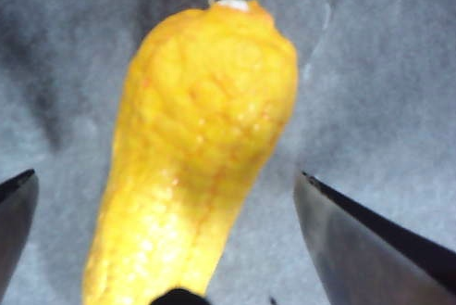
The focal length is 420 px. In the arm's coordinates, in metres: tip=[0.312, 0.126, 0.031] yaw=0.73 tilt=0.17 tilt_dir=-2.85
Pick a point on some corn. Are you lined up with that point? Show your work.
Corn: at (194, 158)
Spot straight below the gripper: (177, 201)
Error right in the picture: about 0.007 m
Error up in the picture: about 0.022 m
Picture right, in the arm's axes = (cos(yaw), sin(yaw)) = (cos(0.73), sin(0.73)) = (0.745, 0.667)
Picture up, in the arm's axes = (-sin(yaw), cos(yaw)) = (-0.667, 0.745)
Move = error right * picture right + error up * picture up = 0.007 * (0.745, 0.667) + 0.022 * (-0.667, 0.745) = (-0.009, 0.021) m
Target = tip + move = (0.312, 0.126) + (-0.009, 0.021) = (0.303, 0.147) m
Length of the move = sqrt((-0.009)^2 + 0.021^2) = 0.023 m
Lined up (within 0.02 m)? 0.023 >= 0.02, so no
